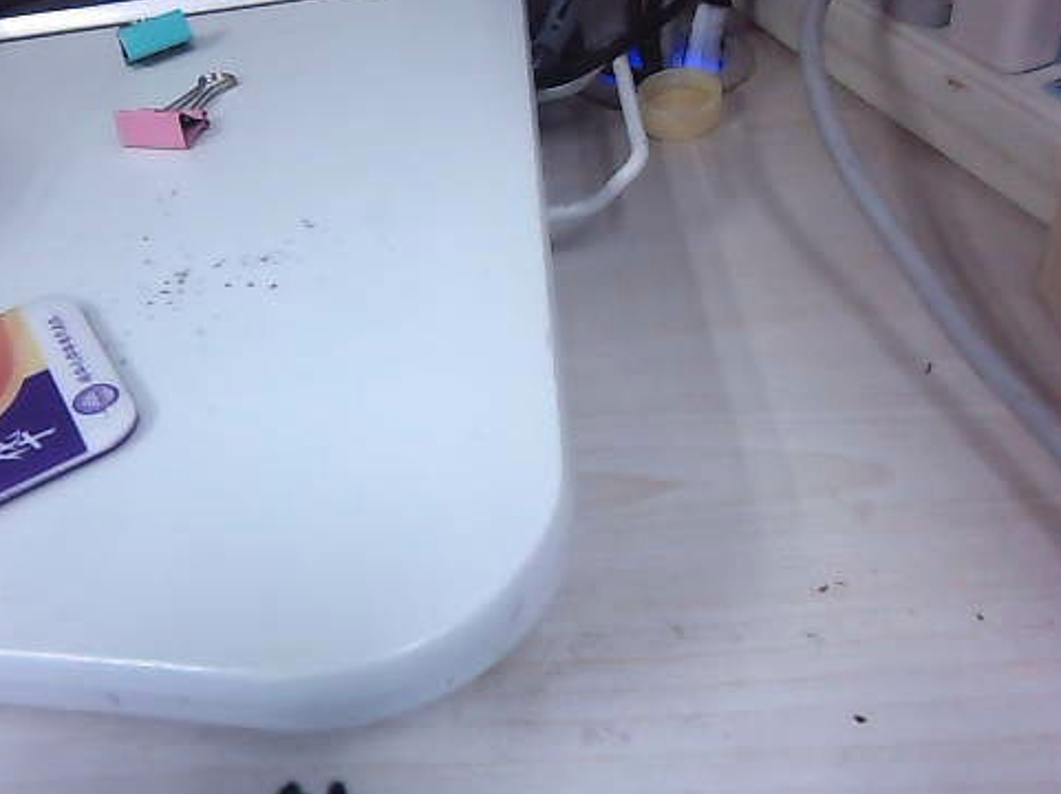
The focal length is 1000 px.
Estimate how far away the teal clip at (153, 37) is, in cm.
36.6
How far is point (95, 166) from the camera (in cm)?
32.5
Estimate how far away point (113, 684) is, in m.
0.179
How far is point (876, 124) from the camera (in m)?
0.371
